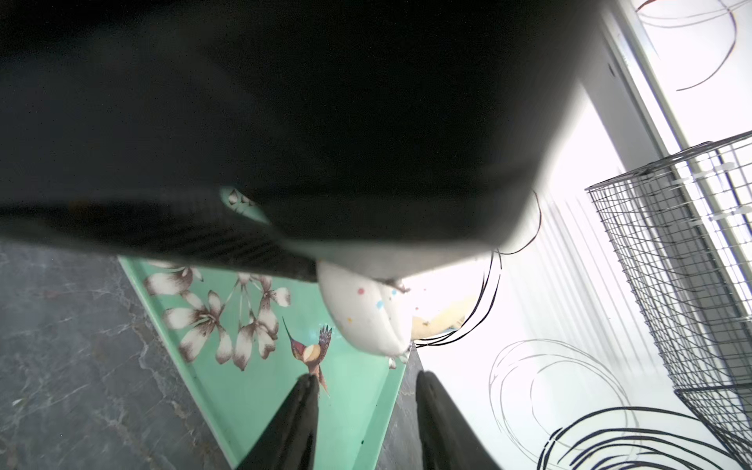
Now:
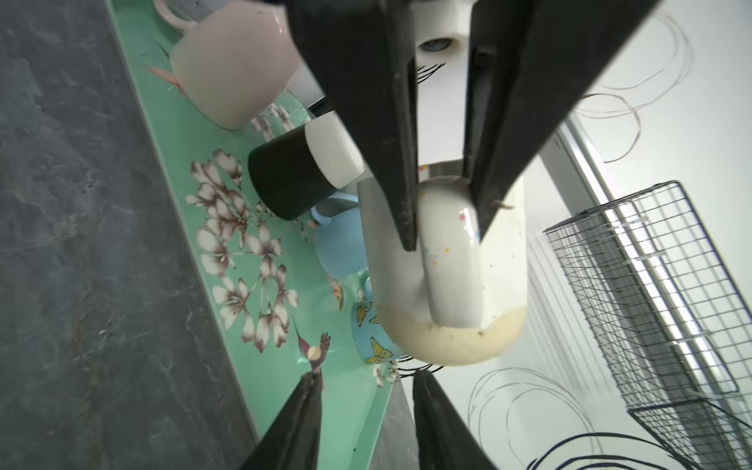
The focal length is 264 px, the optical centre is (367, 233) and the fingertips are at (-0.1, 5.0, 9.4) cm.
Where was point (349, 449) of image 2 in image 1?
[357, 442]
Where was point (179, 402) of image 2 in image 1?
[137, 453]
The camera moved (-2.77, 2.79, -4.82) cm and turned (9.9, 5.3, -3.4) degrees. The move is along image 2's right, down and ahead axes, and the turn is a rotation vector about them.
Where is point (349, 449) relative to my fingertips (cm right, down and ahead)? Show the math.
In image 1: (357, 442)
Lens distortion: small
Without the rotation = (357, 442) rotated by (-9.9, -5.3, 3.4) degrees = (312, 530)
Shift in y = 530 - 449 = 81 px
Pixels from centre = 530 - 233 = 297 px
Depth = (focal length · move down - pixels from centre · move ahead) / shift = (264 · 2.79 - 297 · (-4.82)) / 81 = (736.56 - (-1431.54)) / 81 = 2168.1 / 81 = 26.8 cm
Right of the camera ≈ -1.8 cm
Down from the camera ≈ 20.6 cm
From the fingertips = (right, down, depth) - fingertips = (-1.8, 20.6, 26.8) - (-0.1, 5.0, 9.4) = (-1.7, 15.6, 17.4) cm
Between the fingers? no
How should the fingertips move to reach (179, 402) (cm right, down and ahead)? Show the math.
In image 1: (137, 453)
Lens distortion: small
Without the rotation = (137, 453) rotated by (-9.9, -5.3, 3.4) degrees = (18, 556)
Shift in x = 18 - 179 = -161 px
Pixels from centre = 18 - 367 = -349 px
Depth = (focal length · move right - pixels from centre · move ahead) / shift = (264 · (-2.77) - (-349) · (-4.82)) / (-161) = (-731.28 - 1682.18) / (-161) = -2413.46 / (-161) = 15.0 cm
Right of the camera ≈ -10.7 cm
Down from the camera ≈ 9.0 cm
From the fingertips = (right, down, depth) - fingertips = (-10.7, 9.0, 15.0) - (-0.1, 5.0, 9.4) = (-10.6, 4.0, 5.6) cm
Between the fingers? no
